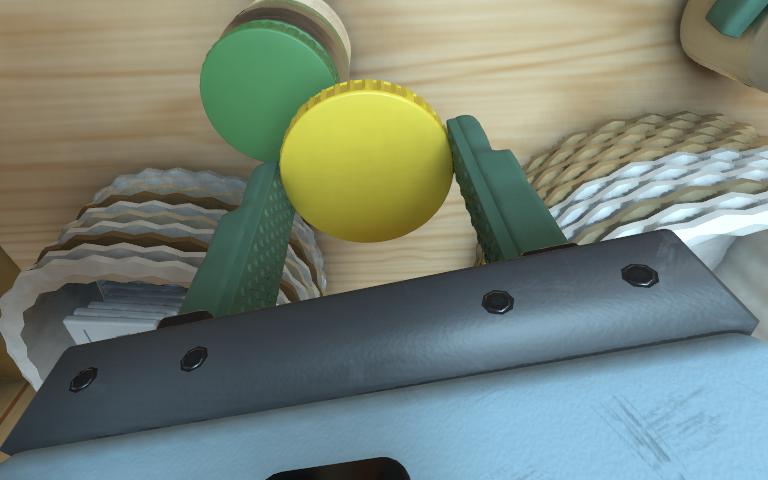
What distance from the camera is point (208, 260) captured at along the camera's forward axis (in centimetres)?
10.8

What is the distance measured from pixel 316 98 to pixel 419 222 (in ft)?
0.197

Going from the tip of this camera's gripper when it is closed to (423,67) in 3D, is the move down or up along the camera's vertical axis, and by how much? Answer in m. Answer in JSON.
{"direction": "up", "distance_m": 0.085}

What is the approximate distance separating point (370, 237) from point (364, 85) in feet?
0.196

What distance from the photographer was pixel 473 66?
26.3 cm

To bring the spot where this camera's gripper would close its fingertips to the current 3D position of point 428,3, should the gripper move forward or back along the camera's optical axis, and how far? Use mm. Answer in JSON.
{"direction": "forward", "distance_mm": 88}

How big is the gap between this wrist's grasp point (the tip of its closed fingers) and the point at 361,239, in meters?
0.031

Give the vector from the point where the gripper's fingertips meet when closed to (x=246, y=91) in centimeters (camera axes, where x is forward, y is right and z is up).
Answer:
(2.7, -5.5, 3.7)

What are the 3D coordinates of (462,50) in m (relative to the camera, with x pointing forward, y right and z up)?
(0.256, 0.051, 0.123)

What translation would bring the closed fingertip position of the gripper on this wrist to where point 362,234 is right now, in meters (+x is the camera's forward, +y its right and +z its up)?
(0.010, -0.002, -0.027)

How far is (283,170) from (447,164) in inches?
2.30

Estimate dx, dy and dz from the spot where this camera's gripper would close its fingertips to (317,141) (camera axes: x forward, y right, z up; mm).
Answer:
(-17, -16, 4)

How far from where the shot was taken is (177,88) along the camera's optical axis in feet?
0.867

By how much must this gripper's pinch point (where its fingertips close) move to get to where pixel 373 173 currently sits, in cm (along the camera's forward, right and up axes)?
(-0.8, 0.3, -0.5)

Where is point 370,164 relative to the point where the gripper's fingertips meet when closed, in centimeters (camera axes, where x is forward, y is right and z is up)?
(-1.0, 0.2, -0.2)

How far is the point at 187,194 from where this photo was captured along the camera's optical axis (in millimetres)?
281

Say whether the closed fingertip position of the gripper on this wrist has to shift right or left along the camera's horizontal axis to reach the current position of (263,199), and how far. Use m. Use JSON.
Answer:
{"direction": "left", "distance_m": 0.032}

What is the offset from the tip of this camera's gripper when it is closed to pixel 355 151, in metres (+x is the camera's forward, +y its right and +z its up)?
(-0.014, -0.003, 0.001)

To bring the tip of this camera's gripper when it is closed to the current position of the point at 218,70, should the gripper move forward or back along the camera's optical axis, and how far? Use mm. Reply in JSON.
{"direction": "forward", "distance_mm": 21}

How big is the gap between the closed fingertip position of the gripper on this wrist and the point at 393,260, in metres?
0.229
